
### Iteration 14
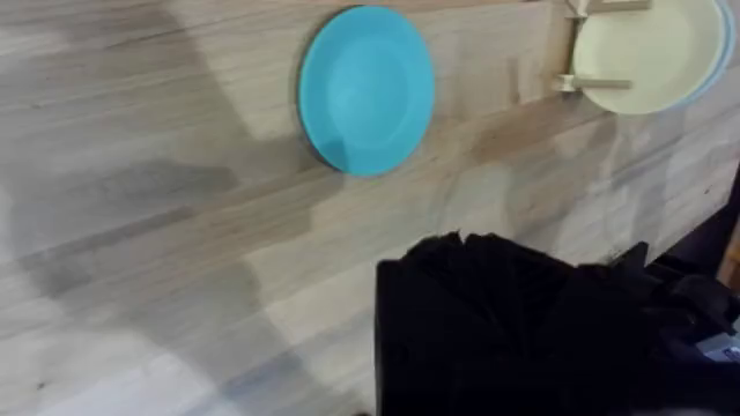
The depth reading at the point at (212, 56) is 24 cm.
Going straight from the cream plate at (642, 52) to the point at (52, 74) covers 44 cm.

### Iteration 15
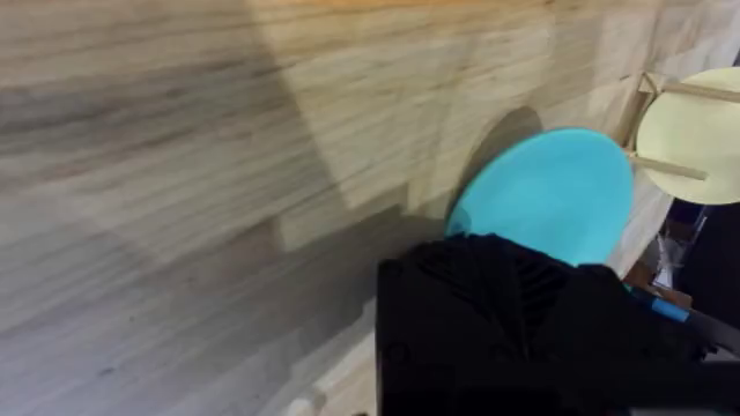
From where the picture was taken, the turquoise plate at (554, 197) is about 20 cm away.

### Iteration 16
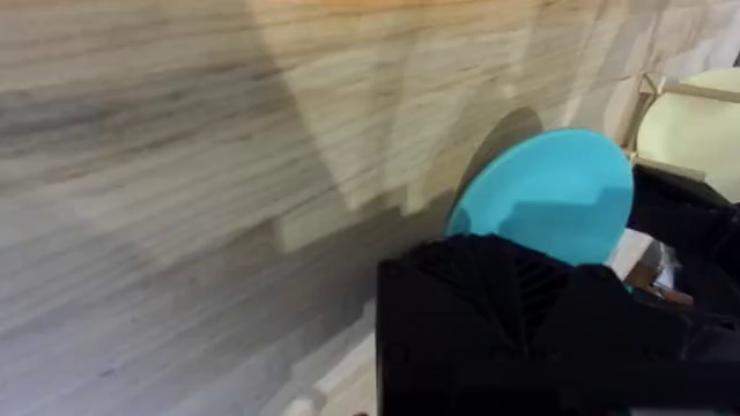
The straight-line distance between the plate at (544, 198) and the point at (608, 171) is 3 cm.
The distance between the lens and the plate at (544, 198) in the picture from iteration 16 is 20 cm.
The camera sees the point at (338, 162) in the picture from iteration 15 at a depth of 13 cm.
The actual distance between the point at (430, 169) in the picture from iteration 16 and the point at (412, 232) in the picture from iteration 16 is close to 3 cm.
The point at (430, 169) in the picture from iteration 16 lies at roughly 17 cm from the camera.
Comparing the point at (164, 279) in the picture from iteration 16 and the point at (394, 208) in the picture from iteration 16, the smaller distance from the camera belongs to the point at (164, 279) in the picture from iteration 16.
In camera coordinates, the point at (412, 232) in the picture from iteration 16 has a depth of 18 cm.
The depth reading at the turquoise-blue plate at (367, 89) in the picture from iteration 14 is 30 cm.
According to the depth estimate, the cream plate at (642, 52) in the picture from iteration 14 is 38 cm from the camera.
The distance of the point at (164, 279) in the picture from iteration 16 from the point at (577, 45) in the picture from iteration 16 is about 24 cm.
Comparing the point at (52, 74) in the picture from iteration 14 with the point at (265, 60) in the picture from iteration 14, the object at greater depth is the point at (265, 60) in the picture from iteration 14.
